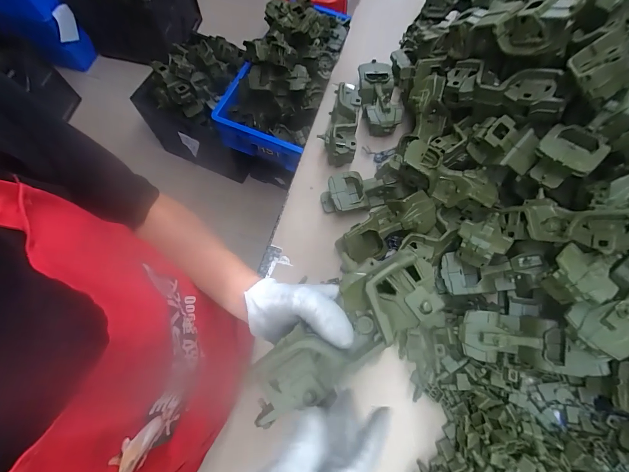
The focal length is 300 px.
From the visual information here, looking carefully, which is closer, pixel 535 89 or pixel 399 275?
pixel 399 275

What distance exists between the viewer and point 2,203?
15.2 cm

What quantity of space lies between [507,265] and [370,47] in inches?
45.81

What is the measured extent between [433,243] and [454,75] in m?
0.30

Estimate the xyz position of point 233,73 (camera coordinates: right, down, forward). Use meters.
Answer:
(-0.319, -0.636, 1.167)

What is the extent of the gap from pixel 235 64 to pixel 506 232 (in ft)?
3.64

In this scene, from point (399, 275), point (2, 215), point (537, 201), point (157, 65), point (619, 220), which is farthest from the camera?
point (157, 65)

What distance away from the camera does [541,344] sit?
0.45m

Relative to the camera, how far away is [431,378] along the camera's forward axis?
0.49 metres

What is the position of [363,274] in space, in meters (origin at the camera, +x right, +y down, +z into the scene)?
(0.042, 0.033, 0.258)

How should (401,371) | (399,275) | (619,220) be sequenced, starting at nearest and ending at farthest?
(399,275), (619,220), (401,371)

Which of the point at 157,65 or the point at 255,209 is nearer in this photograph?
the point at 157,65

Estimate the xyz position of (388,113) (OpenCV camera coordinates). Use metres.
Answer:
(0.157, -0.260, 0.634)

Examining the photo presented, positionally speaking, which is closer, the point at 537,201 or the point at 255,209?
the point at 537,201

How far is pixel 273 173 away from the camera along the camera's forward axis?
1.31 metres

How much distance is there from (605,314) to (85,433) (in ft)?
1.80

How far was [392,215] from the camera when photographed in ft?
1.82

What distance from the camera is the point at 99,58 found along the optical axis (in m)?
1.56

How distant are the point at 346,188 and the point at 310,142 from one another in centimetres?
14.4

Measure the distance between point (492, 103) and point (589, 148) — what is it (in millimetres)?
161

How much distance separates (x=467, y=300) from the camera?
557 millimetres

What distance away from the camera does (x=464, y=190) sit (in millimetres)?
515

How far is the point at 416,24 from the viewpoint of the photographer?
754mm
